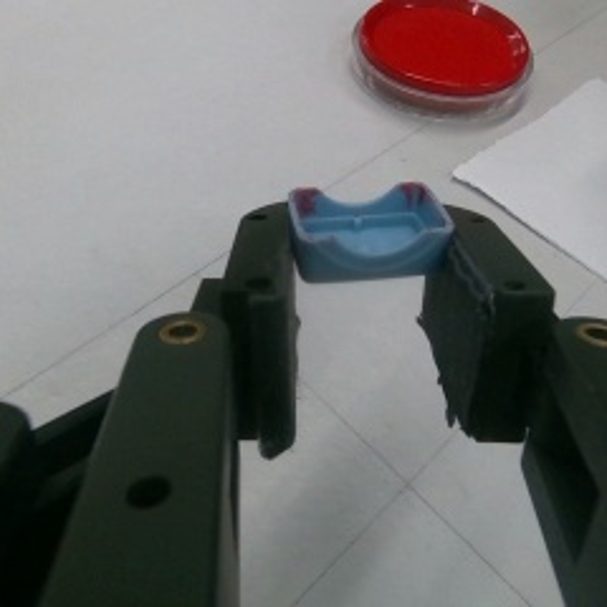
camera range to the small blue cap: 0.083 m.
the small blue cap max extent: 0.023 m.
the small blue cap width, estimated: 0.012 m.
